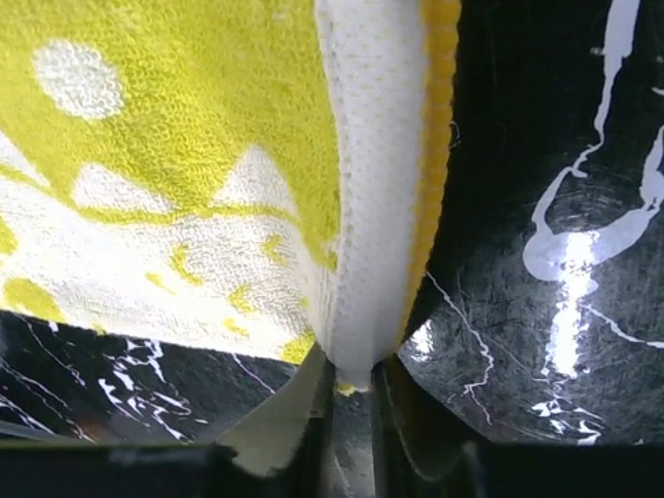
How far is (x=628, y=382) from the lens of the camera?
124 millimetres

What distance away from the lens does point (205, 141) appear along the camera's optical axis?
10.5 centimetres

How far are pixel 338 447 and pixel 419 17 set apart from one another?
17.1 centimetres

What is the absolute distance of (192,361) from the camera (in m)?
0.192

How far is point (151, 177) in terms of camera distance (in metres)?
0.116

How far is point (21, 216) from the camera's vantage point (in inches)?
5.62

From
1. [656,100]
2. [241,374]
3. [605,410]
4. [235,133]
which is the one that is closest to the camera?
[656,100]

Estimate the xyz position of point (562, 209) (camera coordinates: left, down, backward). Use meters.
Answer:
(-0.042, -0.007, -0.098)

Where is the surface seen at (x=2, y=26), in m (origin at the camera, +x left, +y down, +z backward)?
(0.059, -0.039, -0.101)

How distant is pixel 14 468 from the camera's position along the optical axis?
0.110 feet

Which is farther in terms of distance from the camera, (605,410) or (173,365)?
(173,365)

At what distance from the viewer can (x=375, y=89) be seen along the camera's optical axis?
79mm

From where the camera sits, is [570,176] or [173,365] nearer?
[570,176]

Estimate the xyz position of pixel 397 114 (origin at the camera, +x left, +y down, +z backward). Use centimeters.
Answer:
(-1.0, -2.0, -8.2)

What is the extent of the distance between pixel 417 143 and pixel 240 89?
3.2 cm

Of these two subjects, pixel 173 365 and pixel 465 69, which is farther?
pixel 173 365

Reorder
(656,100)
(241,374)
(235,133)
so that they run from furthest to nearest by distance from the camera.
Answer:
(241,374)
(235,133)
(656,100)

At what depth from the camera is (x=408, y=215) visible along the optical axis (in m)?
0.095

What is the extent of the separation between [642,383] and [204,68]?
0.118 metres

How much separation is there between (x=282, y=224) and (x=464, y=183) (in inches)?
1.50

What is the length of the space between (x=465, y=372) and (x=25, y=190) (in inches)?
4.72

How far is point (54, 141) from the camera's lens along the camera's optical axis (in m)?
0.118

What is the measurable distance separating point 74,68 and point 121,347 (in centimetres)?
12.7
